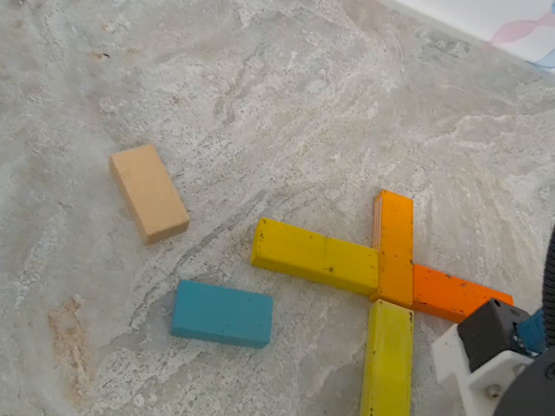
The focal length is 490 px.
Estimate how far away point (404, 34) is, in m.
0.504
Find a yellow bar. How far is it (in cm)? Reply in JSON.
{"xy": [315, 257], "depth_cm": 33.3}
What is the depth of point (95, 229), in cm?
30.3
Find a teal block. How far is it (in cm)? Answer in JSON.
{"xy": [220, 312], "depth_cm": 29.3}
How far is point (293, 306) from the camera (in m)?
0.328
